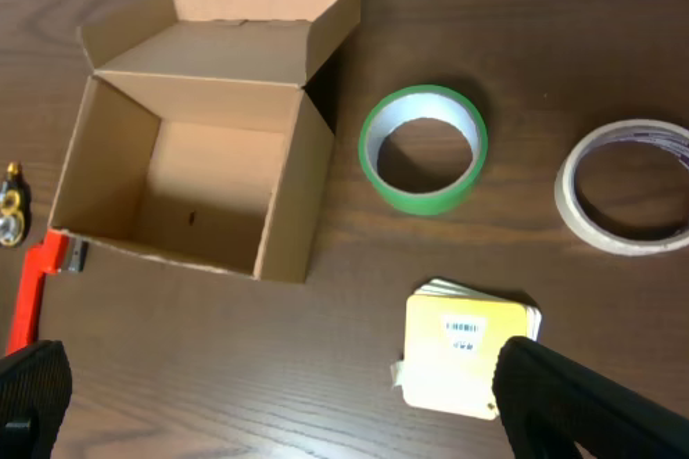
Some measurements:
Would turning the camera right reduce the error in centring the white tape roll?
yes
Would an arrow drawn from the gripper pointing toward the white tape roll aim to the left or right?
right
